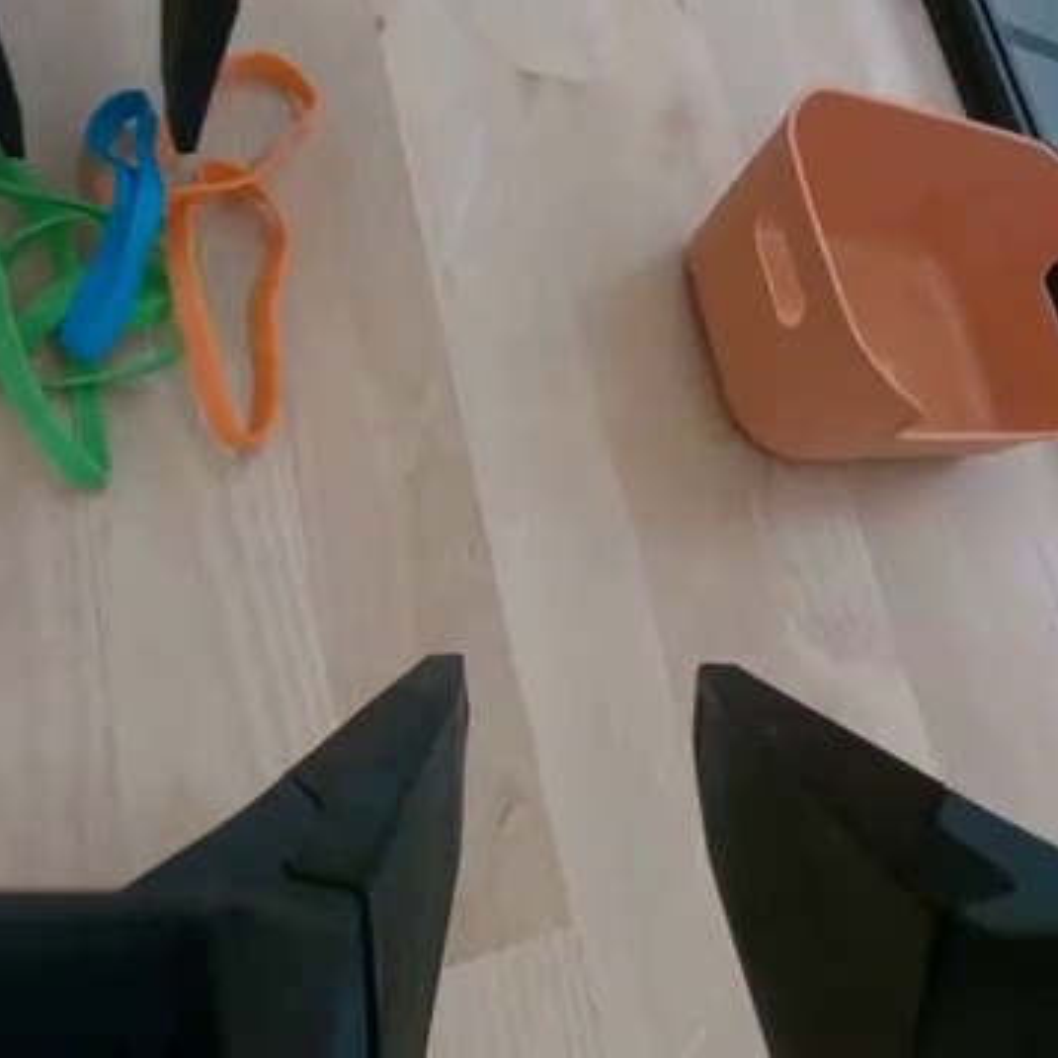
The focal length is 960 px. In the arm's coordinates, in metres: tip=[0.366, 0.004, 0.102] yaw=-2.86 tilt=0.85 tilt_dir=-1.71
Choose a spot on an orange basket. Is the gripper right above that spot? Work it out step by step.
Orange basket: pixel (923, 274)
Going straight down, the gripper lands at: (321, 801)
Gap right in the image ≈ 0.222 m
Gap up in the image ≈ 0.209 m
Image right, in the arm's axes = (cos(yaw), sin(yaw)) = (cos(-2.86), sin(-2.86)) = (-0.961, -0.278)
Image up, in the arm's axes = (-sin(yaw), cos(yaw)) = (0.278, -0.961)
Move = gap right × image right + gap up × image up = 0.222 × (-0.961, -0.278) + 0.209 × (0.278, -0.961) = (-0.155, -0.263) m
New position = tip + move = (0.366, 0.004) + (-0.155, -0.263) = (0.211, -0.259) m
Distance to move = √((-0.155)² + (-0.263)²) = 0.305 m
Lined up (within 0.02 m)? 0.305 ≥ 0.02, so no
